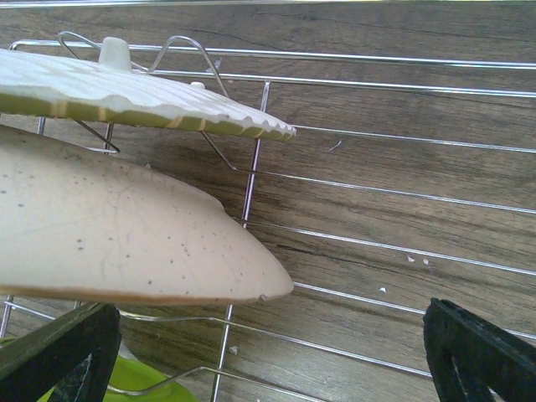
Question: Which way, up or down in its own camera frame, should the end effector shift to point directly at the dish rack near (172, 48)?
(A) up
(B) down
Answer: A

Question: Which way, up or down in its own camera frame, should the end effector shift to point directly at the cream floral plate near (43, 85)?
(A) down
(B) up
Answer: B

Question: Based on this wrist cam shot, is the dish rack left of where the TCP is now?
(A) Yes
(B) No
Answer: A

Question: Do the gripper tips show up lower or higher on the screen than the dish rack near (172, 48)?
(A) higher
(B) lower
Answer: B

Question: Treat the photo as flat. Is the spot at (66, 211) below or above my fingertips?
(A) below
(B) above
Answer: B

